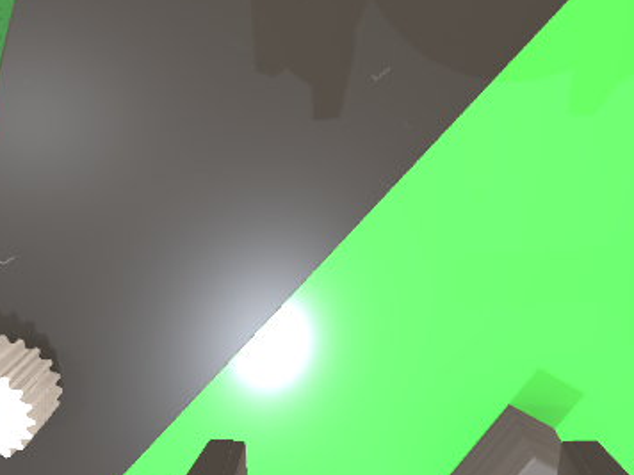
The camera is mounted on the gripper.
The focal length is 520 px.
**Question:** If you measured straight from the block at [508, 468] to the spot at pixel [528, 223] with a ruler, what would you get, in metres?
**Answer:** 0.095 m

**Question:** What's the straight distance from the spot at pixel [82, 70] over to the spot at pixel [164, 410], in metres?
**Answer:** roughly 0.137 m

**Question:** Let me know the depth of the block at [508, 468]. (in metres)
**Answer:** 0.195 m.

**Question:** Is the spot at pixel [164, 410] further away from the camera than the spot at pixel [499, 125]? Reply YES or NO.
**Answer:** YES

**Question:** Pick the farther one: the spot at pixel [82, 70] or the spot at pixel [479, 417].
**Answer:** Farther: the spot at pixel [479, 417]

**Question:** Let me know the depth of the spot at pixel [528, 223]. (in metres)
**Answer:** It's 0.191 m away.

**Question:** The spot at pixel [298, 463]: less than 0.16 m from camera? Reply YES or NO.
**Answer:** NO

